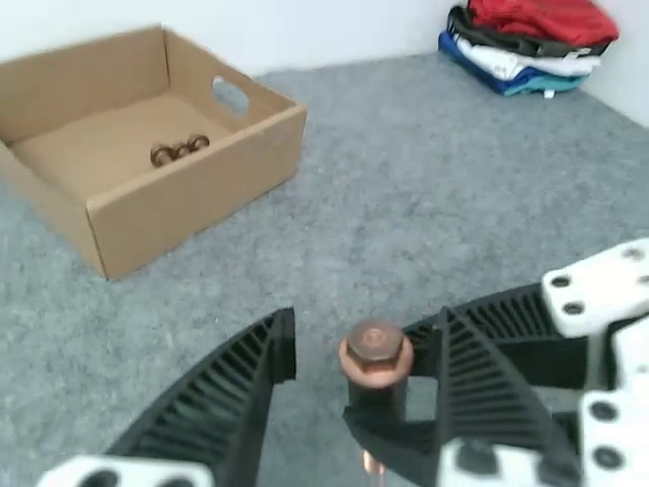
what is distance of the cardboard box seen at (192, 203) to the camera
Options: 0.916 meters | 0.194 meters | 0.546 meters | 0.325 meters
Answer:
0.325 meters
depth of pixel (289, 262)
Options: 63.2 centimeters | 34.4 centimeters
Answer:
34.4 centimeters
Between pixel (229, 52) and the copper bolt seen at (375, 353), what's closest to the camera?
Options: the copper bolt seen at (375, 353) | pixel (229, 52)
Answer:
the copper bolt seen at (375, 353)
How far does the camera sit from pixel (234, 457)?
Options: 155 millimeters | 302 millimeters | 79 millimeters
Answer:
79 millimeters
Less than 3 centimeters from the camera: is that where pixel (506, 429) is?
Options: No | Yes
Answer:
No
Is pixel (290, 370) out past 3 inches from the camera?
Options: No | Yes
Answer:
Yes
